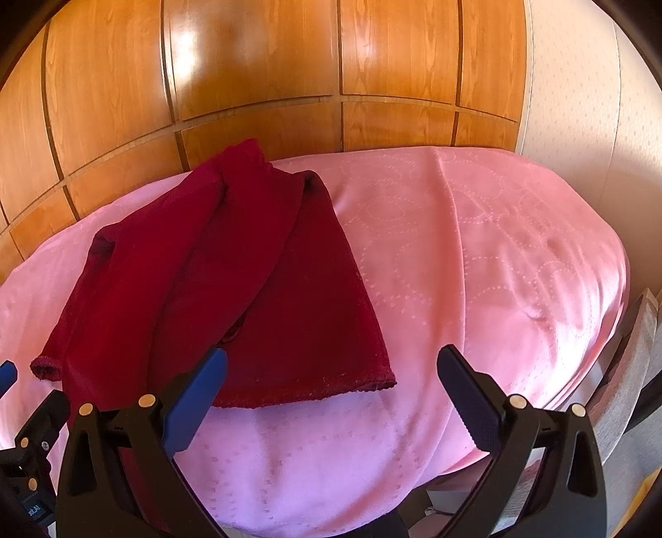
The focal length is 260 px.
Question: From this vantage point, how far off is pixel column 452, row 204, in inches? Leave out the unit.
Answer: 15

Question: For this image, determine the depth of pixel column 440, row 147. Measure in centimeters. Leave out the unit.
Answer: 63

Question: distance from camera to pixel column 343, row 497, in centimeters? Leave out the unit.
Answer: 12

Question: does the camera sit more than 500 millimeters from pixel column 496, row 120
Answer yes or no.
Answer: Yes.

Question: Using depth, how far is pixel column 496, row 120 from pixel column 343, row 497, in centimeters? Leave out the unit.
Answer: 113

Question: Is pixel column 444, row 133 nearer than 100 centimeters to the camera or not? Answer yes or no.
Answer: Yes.

